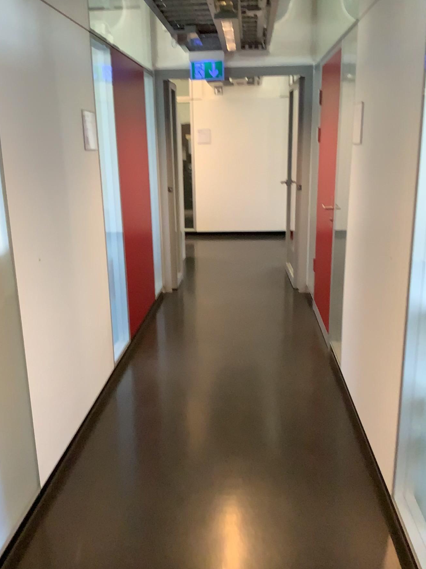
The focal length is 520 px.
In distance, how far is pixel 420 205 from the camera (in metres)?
1.82

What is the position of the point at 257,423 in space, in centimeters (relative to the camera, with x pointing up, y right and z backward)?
(-77, 25, -287)

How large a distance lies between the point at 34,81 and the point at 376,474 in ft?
7.40

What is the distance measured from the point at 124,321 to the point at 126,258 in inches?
19.0

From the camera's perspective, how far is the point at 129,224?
4.02m

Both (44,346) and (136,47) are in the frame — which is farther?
(136,47)

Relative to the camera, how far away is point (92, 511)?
2.23m

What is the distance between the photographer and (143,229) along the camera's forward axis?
461 centimetres

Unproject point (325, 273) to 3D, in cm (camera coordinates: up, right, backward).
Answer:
(8, 84, -382)

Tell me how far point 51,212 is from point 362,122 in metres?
1.52

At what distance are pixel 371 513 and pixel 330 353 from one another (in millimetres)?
1554

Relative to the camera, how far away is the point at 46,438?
2.36m

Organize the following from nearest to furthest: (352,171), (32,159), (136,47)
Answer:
1. (32,159)
2. (352,171)
3. (136,47)

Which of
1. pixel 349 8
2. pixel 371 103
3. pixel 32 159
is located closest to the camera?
pixel 32 159

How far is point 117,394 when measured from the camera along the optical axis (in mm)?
3226

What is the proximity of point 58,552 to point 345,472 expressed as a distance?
1.30 meters

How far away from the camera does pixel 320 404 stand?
305 cm

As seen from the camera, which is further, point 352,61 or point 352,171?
point 352,171

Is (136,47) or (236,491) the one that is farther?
(136,47)

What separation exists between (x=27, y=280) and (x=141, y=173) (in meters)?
2.48

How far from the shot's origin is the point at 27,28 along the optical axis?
2.11 meters

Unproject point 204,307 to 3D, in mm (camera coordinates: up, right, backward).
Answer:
(-213, -80, -4839)

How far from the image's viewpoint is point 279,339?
406 centimetres
